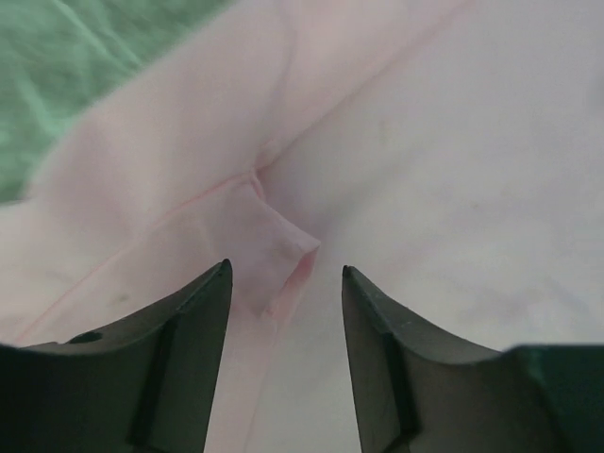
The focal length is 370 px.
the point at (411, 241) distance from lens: 21.7 centimeters.
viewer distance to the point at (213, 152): 17.9 centimeters.
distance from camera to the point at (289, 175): 19.1 centimeters.
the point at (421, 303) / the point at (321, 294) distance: 6.6 centimeters.
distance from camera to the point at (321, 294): 20.1 centimeters.
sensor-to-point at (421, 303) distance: 22.3 centimeters.
